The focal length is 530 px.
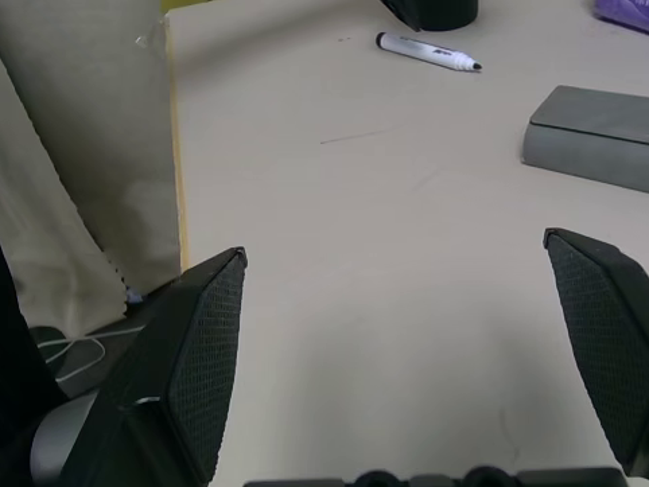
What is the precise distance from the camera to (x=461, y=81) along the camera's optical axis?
40.9 centimetres

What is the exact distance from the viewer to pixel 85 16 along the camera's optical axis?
0.963 metres

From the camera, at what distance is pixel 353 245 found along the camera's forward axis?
0.948 feet

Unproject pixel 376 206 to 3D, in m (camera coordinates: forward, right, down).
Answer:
(0.311, 0.031, -0.022)

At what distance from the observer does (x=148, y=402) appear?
8.2 cm

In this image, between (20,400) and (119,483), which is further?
(20,400)

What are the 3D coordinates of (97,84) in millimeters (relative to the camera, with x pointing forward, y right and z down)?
(1046, -442, -312)

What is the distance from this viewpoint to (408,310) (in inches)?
9.66

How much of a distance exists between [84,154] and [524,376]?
3.679ft

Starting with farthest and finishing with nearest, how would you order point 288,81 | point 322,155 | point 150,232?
point 150,232
point 288,81
point 322,155

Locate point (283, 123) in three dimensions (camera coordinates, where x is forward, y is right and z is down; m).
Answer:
(0.415, -0.032, -0.094)

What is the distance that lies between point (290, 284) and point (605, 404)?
19.4 cm

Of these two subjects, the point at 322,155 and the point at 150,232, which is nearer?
the point at 322,155

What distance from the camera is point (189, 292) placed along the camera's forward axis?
10.5 centimetres

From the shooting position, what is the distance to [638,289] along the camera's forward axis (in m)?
0.093

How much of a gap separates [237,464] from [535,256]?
0.164m

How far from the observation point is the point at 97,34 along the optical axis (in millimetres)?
986

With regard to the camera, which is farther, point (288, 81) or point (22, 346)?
point (22, 346)

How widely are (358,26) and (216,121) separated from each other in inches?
8.02

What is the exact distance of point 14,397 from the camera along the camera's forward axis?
750 millimetres

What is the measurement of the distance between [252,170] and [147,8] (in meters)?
0.767

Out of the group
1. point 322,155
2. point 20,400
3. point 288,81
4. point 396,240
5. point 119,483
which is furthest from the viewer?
point 20,400

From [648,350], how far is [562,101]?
26.1cm
